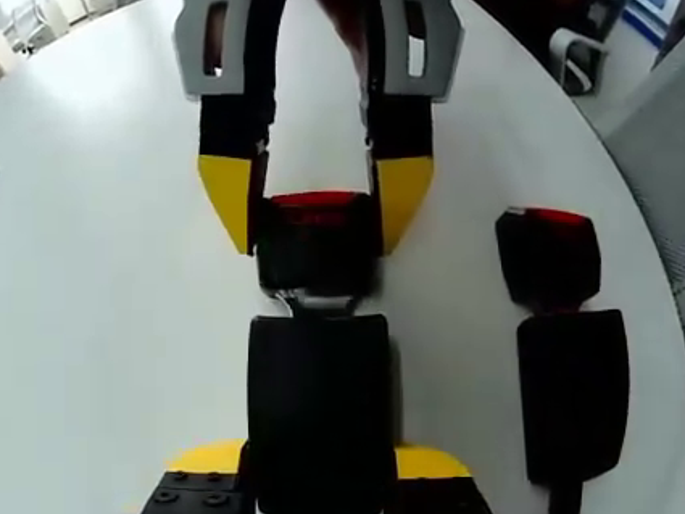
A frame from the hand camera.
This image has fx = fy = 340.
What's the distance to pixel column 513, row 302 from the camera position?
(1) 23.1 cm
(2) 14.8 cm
(2)
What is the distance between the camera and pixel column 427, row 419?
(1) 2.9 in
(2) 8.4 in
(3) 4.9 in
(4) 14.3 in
(3)
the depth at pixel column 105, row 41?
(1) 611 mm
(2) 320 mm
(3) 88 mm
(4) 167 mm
(2)
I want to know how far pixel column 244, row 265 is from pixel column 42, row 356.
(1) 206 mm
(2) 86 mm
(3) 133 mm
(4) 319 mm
(3)
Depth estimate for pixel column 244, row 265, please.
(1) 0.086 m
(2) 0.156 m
(2)
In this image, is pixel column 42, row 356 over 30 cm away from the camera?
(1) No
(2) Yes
(1)
